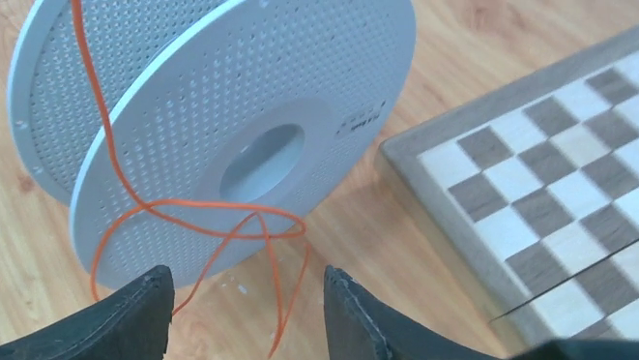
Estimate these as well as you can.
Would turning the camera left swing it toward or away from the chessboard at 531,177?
away from
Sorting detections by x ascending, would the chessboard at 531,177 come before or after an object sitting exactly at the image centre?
after
